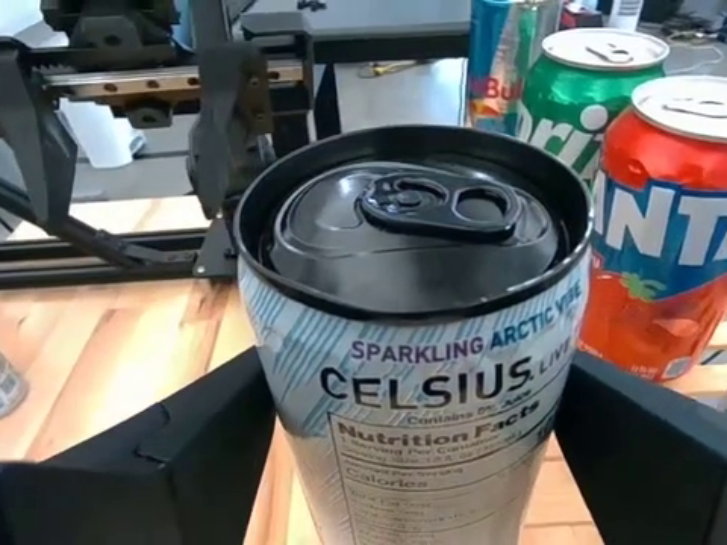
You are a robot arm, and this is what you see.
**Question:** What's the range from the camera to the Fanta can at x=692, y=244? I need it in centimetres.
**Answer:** 16.8 centimetres

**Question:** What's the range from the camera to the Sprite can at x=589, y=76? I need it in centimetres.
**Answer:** 21.1 centimetres

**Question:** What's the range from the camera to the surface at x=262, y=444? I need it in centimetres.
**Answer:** 9.3 centimetres

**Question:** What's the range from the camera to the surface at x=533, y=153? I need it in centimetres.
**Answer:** 8.6 centimetres

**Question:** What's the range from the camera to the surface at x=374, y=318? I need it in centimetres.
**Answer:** 6.2 centimetres

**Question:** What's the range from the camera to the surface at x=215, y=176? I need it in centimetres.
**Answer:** 22.3 centimetres

